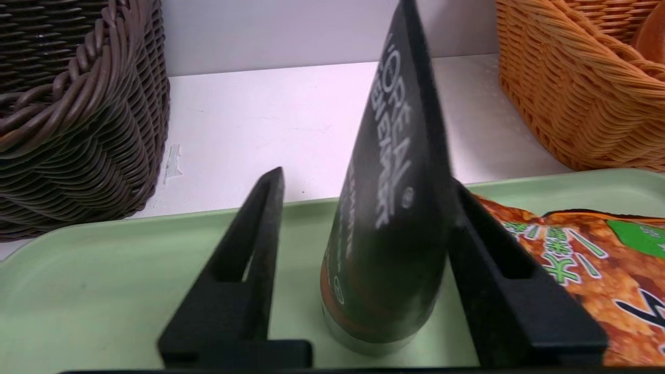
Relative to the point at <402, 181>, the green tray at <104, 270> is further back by 4.6 in.
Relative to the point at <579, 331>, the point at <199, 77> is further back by 9.1 in.
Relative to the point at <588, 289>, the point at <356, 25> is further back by 7.0 in.
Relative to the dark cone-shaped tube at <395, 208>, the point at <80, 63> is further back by 2.3 in.
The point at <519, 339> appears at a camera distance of 2.8 in.
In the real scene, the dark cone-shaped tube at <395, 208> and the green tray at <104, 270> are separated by 7.2 in, point to point.
